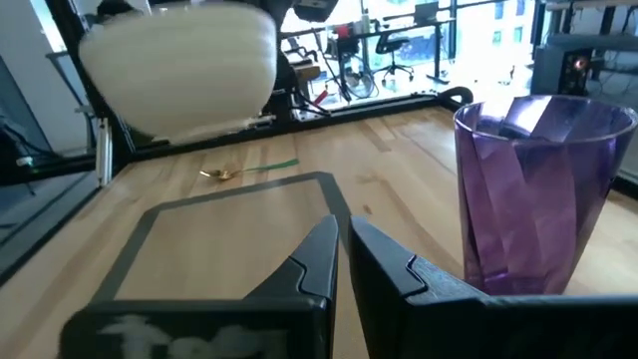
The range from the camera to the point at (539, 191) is 169 millimetres.
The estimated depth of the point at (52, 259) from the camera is 414 millimetres.
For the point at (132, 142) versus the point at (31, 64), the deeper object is the point at (31, 64).
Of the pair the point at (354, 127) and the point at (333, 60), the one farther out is the point at (333, 60).
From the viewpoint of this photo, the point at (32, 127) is 3187 millimetres away.
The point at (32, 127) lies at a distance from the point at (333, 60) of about 3262 millimetres.
